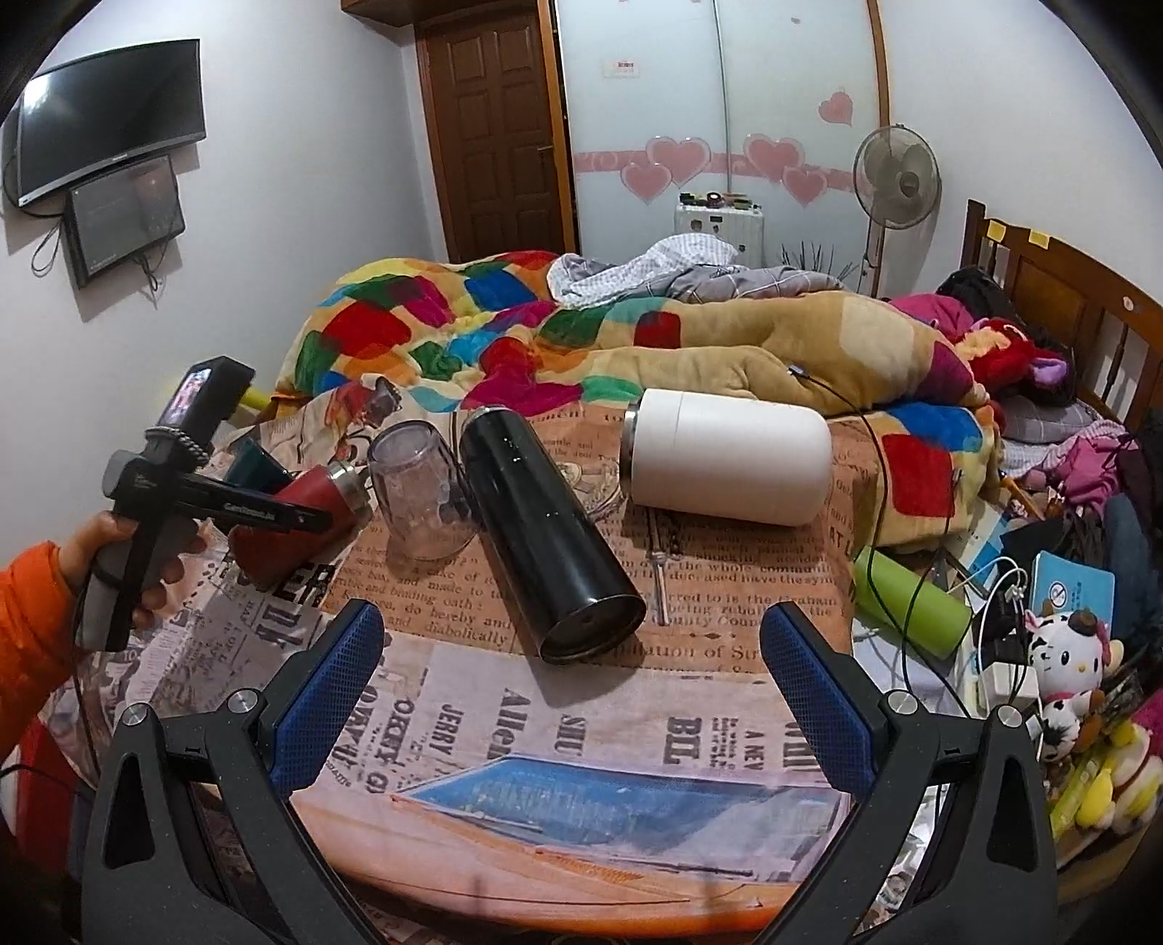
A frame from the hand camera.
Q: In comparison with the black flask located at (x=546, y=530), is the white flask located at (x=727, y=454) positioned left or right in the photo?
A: Right
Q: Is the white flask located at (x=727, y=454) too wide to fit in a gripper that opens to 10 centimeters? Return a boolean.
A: False
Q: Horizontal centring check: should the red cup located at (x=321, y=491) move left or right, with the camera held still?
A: Right
